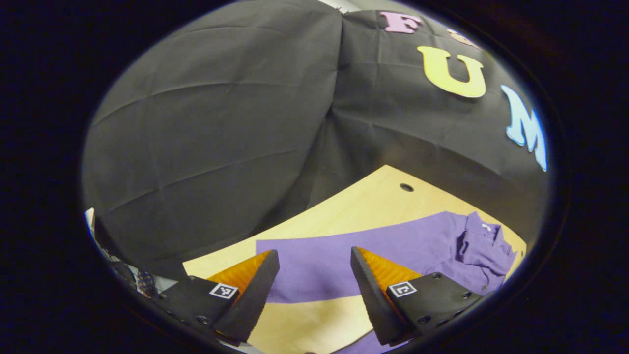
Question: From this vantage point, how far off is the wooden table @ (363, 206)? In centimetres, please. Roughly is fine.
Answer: roughly 38 centimetres

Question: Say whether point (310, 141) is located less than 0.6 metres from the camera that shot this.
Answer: no

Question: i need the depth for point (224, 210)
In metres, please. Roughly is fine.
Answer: roughly 0.63 metres

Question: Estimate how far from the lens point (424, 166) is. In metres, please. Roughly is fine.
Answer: roughly 0.58 metres

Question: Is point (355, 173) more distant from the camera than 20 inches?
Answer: yes

